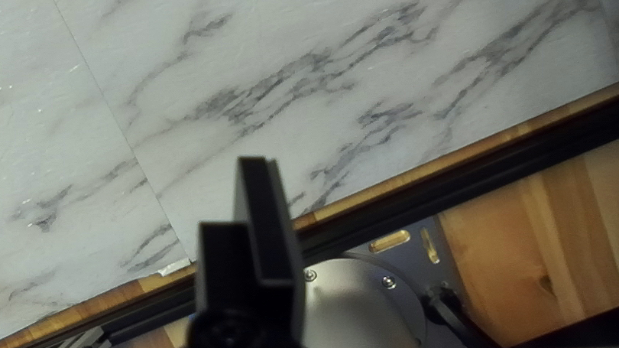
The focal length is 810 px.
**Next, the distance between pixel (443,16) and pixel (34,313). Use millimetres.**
344 mm

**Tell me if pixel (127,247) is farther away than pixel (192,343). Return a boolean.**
True

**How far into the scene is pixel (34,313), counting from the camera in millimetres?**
557 mm

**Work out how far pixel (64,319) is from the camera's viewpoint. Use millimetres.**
563 mm

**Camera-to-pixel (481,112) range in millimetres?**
557 mm

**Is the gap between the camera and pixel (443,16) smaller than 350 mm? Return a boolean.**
False

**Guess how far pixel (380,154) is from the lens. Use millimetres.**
556 mm

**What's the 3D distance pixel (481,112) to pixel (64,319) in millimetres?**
321 mm

